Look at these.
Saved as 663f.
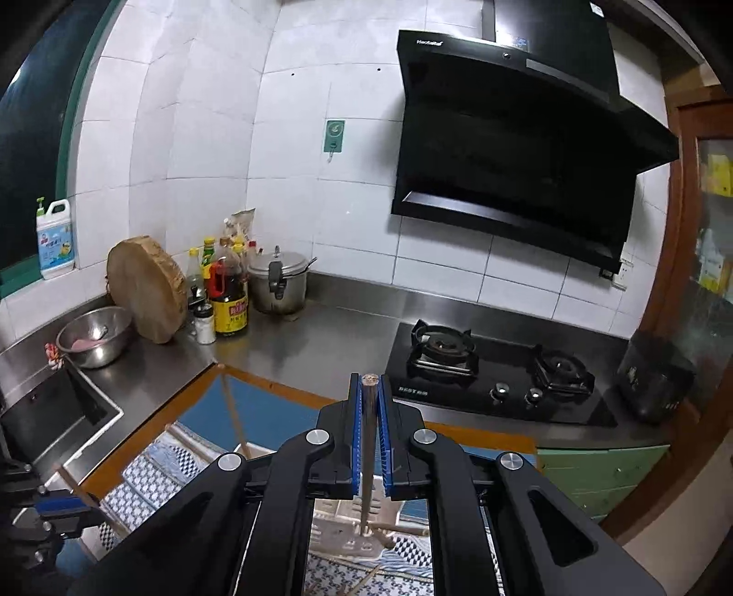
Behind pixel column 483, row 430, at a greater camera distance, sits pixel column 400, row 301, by 0.500 m.
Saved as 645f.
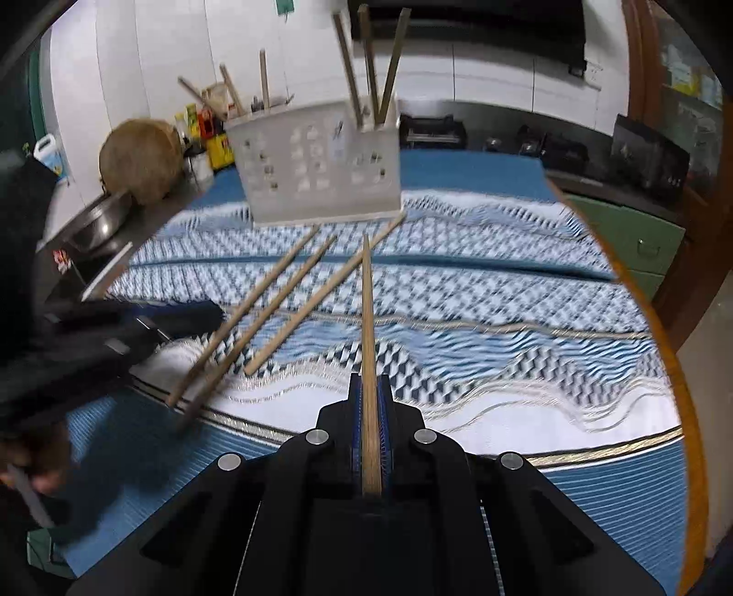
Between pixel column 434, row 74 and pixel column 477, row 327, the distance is 1.066 m.
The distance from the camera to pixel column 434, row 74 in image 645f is 0.747 m.
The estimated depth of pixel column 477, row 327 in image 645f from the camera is 0.193 m.
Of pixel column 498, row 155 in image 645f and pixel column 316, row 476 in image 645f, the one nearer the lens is pixel column 316, row 476 in image 645f.
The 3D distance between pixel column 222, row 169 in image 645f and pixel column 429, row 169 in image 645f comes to 0.673 m.
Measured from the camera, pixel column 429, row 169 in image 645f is 0.408 m away.
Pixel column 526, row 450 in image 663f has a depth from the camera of 0.476 m.
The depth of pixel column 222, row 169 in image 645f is 0.724 m.
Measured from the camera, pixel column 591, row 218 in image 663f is 0.695 m away.
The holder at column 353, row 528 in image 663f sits 0.219 m from the camera.
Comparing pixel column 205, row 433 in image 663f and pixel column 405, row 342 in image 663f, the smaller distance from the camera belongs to pixel column 205, row 433 in image 663f.
